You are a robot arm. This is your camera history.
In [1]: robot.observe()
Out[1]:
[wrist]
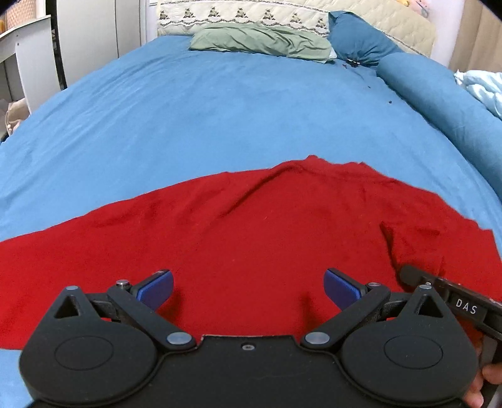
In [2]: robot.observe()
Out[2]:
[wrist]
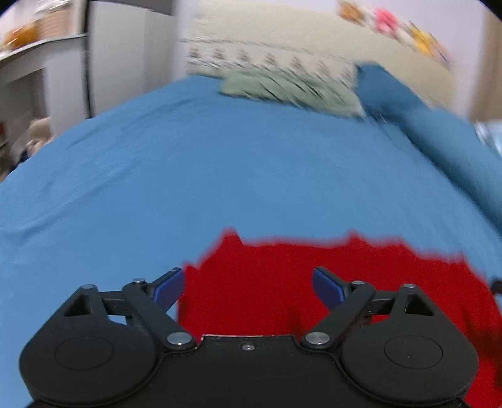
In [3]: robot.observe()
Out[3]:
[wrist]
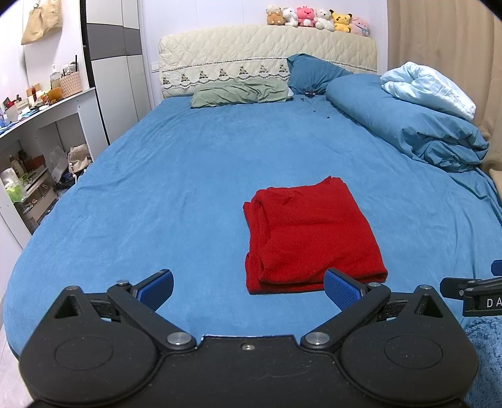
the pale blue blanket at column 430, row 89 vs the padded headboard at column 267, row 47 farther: padded headboard
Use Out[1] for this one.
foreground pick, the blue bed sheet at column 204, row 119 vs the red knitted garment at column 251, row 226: red knitted garment
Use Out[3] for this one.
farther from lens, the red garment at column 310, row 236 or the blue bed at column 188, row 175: blue bed
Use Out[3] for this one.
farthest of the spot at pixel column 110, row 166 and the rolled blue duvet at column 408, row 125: spot at pixel column 110, row 166
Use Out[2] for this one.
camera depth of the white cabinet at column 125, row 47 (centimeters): 71.2
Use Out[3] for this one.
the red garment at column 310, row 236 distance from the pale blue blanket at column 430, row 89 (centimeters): 76.6
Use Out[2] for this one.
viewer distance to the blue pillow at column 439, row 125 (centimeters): 60.9
